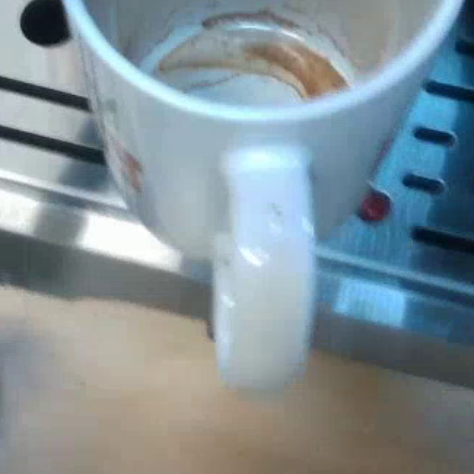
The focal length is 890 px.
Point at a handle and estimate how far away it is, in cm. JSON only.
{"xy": [264, 258], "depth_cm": 17.3}
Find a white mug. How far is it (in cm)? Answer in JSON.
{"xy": [273, 137], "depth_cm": 17.4}
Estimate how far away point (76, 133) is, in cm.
27.1
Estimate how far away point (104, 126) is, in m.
0.202
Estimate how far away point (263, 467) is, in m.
0.298
